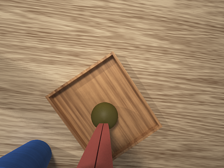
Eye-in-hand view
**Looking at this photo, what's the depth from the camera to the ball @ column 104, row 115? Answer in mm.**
171 millimetres

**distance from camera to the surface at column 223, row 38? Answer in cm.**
22.4 centimetres

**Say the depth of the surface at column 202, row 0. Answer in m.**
0.218 metres

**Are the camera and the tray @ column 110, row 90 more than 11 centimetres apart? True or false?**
true

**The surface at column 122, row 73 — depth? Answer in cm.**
21.4 centimetres

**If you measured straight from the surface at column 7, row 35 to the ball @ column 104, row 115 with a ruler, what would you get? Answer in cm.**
22.9 centimetres

